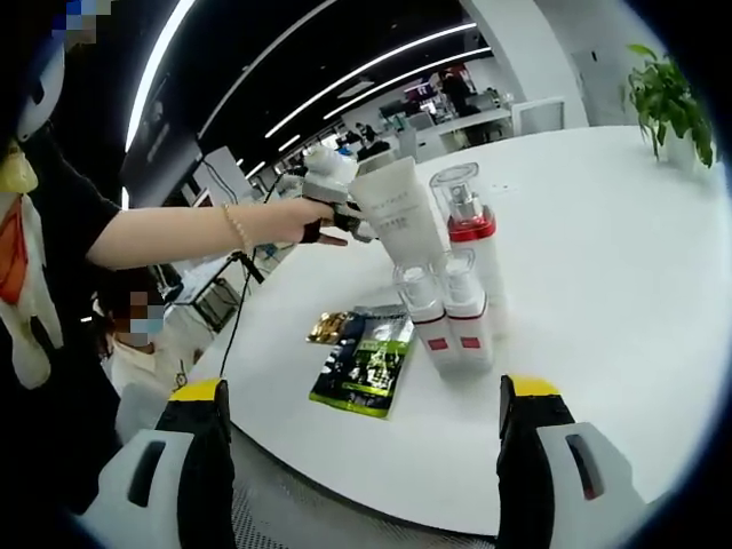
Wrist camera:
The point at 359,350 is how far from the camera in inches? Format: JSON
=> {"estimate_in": 11.7}
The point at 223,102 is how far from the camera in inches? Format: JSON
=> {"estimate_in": 97.3}
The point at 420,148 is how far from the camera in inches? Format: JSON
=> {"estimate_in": 78.4}
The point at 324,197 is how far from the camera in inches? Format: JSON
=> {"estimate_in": 12.6}
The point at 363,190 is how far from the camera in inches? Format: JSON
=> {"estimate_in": 7.4}
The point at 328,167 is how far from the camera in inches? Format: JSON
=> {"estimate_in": 11.7}
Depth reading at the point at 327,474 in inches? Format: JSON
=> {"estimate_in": 6.9}
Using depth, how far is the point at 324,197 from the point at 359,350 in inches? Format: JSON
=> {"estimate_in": 8.3}
